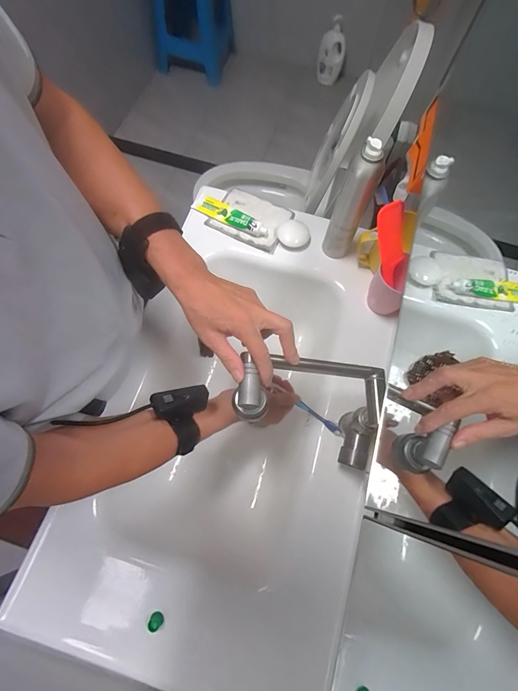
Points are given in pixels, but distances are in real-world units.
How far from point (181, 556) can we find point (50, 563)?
0.180m

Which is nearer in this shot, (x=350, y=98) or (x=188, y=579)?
(x=188, y=579)

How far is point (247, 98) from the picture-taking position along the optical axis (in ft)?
5.956

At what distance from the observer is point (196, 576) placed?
0.494m

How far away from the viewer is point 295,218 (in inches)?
27.46

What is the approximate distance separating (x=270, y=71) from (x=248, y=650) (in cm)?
230.5

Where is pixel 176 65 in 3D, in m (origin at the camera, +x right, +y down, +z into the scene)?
(-0.427, -1.458, 1.789)

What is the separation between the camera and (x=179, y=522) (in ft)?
1.813

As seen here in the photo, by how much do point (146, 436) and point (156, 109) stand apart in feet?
6.255

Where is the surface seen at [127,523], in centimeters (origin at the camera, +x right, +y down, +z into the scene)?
(-20.1, 27.0, 52.2)

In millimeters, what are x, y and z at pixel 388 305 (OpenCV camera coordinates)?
(240, -73, 635)

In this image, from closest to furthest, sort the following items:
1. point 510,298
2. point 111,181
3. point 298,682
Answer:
point 111,181, point 298,682, point 510,298

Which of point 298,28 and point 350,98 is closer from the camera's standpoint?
point 350,98

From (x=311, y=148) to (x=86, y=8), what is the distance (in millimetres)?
1204

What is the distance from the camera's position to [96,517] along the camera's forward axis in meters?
0.512

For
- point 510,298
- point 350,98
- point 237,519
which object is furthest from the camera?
point 350,98

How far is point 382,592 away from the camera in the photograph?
53.8 cm

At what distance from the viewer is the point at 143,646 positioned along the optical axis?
446 mm

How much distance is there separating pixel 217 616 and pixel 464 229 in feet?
4.121

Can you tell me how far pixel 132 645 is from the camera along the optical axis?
448mm

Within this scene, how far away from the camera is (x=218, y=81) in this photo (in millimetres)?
1838

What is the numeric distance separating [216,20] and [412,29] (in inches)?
58.33

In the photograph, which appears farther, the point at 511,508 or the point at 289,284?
the point at 289,284
